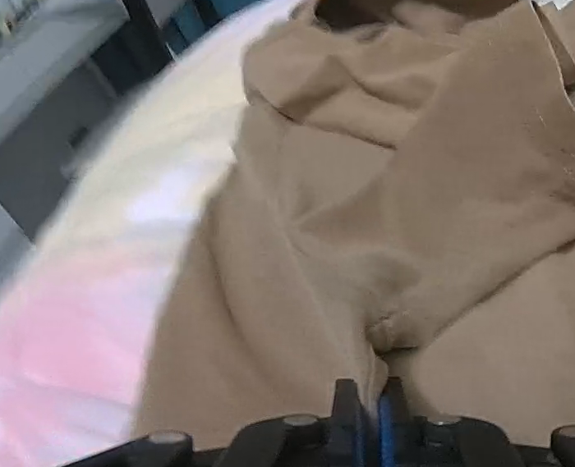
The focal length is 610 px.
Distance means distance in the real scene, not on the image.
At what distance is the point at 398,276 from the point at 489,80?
0.247 ft

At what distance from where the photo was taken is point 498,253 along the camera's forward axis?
174mm

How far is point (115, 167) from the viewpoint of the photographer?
1.442ft

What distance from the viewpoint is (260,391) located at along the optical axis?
0.171m

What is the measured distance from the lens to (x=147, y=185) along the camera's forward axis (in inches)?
14.75

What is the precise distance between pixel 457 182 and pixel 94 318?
0.647 ft

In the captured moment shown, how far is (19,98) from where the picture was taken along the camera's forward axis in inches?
48.20

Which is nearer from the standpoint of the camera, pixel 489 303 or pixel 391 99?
pixel 489 303

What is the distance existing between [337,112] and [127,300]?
0.136 meters

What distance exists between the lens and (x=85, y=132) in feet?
5.895

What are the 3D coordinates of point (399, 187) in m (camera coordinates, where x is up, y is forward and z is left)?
(0.015, 0.189, -0.035)

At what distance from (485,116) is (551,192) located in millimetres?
34

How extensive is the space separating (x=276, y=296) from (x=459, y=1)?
22.5 cm

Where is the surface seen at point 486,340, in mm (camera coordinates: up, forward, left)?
(-30, 163, -56)

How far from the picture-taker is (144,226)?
0.337 m

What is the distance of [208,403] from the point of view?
176 mm

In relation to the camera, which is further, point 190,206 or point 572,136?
point 190,206

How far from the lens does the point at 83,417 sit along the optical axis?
0.248 m

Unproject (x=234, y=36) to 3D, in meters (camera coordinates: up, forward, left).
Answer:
(0.161, 0.482, 0.046)

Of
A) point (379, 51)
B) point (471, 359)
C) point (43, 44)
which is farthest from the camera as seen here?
point (43, 44)

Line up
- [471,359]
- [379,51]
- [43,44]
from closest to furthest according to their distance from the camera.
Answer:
1. [471,359]
2. [379,51]
3. [43,44]

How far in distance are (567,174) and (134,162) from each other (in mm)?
315
